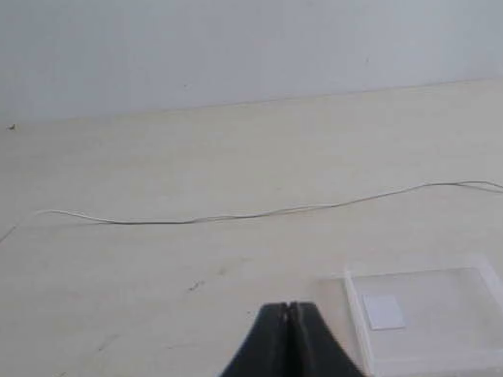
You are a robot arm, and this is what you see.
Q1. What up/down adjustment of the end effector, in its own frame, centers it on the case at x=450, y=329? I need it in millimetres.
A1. down by 123 millimetres

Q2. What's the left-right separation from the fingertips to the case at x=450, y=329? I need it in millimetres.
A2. right by 115 millimetres

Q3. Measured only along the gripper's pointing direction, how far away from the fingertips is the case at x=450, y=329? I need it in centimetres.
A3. around 18.4 centimetres

